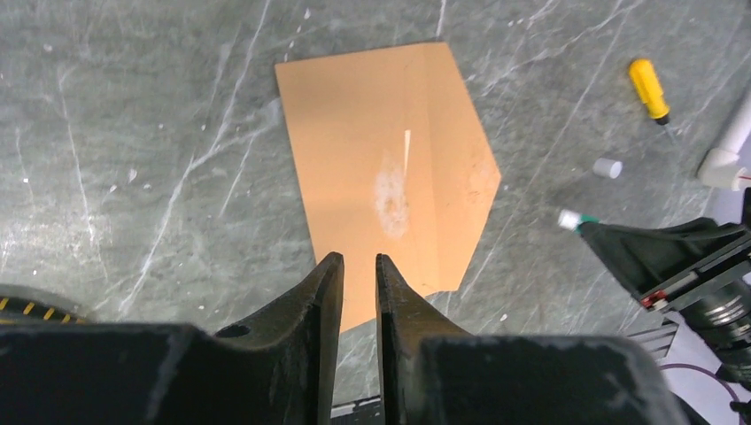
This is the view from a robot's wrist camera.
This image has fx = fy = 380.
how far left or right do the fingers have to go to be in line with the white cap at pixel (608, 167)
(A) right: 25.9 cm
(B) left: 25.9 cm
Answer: A
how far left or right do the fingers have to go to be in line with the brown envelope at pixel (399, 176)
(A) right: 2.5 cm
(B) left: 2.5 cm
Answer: A
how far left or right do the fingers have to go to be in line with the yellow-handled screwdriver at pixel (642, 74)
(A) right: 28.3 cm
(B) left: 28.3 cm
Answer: A
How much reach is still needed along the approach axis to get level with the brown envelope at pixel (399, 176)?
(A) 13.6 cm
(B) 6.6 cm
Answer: A
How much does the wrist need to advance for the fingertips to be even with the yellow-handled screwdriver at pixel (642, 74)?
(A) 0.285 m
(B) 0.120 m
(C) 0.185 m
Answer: A
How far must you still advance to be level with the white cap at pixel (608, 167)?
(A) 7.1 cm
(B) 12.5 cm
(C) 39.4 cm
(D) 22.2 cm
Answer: D
